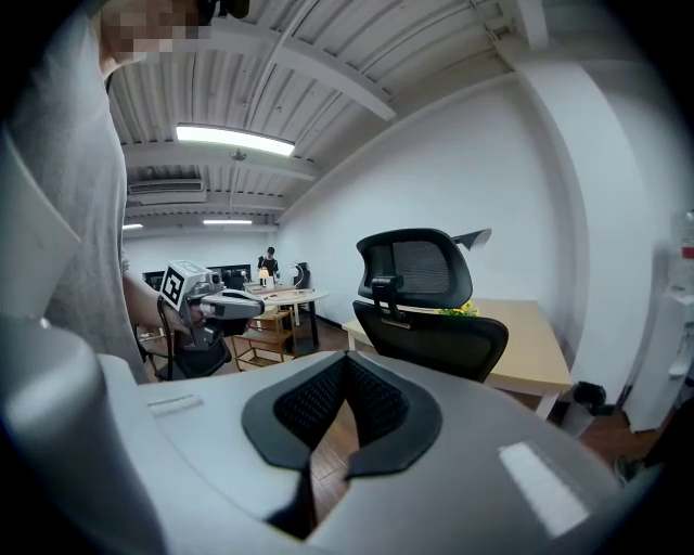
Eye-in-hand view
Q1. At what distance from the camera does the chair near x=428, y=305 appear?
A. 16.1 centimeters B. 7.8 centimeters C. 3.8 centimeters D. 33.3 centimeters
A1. D. 33.3 centimeters

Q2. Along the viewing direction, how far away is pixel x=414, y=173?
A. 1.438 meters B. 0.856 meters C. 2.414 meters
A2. A. 1.438 meters

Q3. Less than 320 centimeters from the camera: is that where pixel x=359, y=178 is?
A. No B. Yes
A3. B. Yes

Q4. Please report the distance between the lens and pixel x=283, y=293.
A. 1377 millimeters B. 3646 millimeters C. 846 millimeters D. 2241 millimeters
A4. D. 2241 millimeters

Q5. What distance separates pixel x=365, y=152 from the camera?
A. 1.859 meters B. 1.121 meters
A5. A. 1.859 meters

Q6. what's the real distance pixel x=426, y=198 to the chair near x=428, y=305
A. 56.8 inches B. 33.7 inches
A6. A. 56.8 inches

